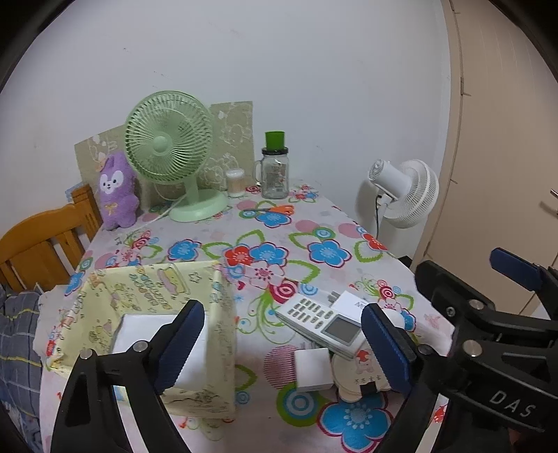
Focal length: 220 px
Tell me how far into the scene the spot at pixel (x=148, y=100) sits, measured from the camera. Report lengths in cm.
30 cm
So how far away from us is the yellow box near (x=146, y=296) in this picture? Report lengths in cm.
24 cm
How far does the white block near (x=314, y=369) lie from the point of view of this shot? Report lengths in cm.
20 cm
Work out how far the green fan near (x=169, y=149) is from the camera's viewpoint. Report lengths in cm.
36 cm
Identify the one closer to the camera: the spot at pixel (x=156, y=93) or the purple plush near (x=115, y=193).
The spot at pixel (x=156, y=93)
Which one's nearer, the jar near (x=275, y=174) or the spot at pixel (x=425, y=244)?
The jar near (x=275, y=174)
